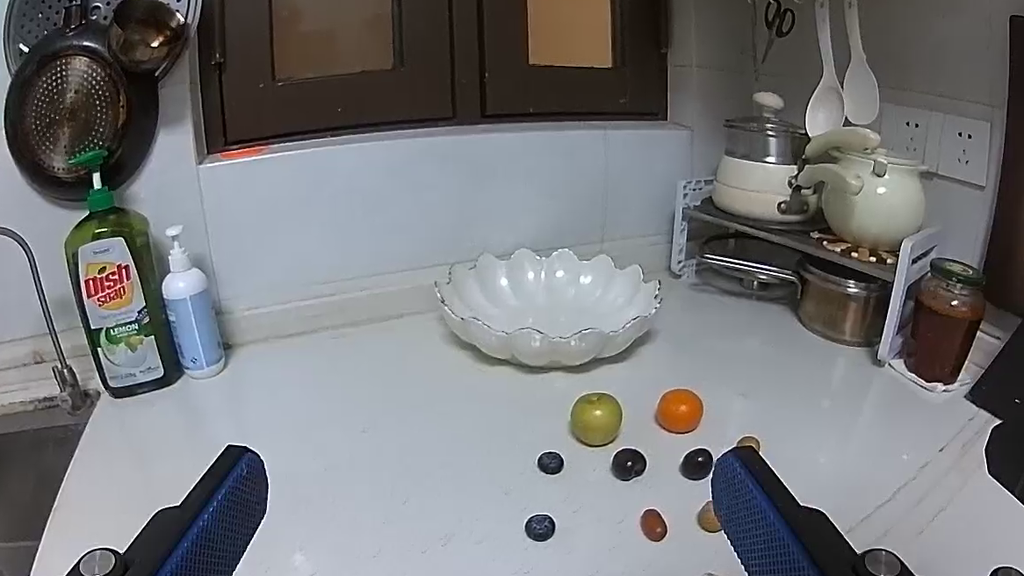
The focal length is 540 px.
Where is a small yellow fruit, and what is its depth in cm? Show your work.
Pixel: (594, 418)
Edge pixels: (595, 392), (595, 446)
Apparent span = 446 - 392 = 54 px
Actual span: about 4.9 cm
Depth = focal length * actual span / apparent span = 540 * 4.9 / 54 = 49.0 cm
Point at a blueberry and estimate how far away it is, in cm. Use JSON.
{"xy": [629, 461], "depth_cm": 42.6}
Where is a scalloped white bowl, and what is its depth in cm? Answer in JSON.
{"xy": [556, 311], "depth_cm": 74.7}
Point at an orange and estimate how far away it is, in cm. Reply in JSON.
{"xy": [678, 410], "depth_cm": 47.9}
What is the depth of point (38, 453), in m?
0.44
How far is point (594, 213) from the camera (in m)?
0.85
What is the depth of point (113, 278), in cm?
50.2
